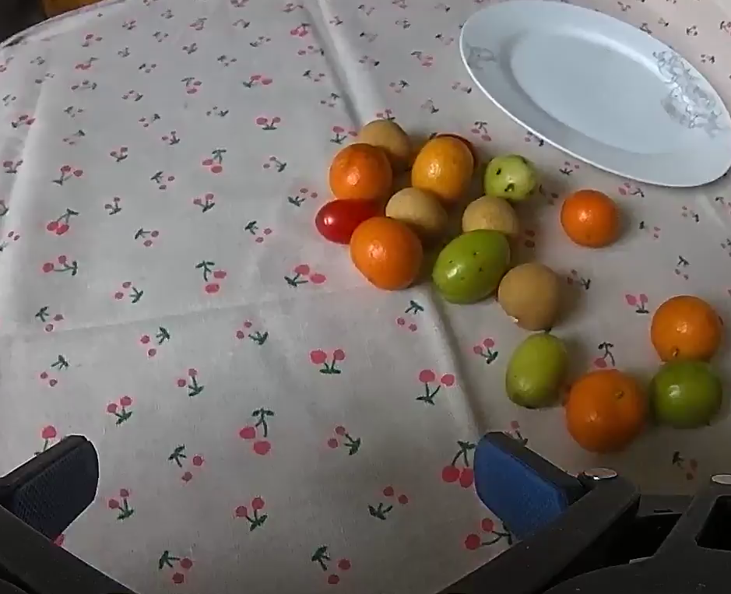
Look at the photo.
What depth does the camera see the surface at (475, 44) at, in millimeters? Roughly is fine. Reply in plain English.
358 millimeters from the camera.
Now find how far the surface at (154, 21) is from the surface at (244, 450). [millimeters] Roughly is fine. Reply in plain English.
My estimate is 335 millimeters.
Estimate how far from the lens the surface at (384, 179) is. [millimeters] Roughly is fine. Reply in plain English.
Close to 268 millimeters.
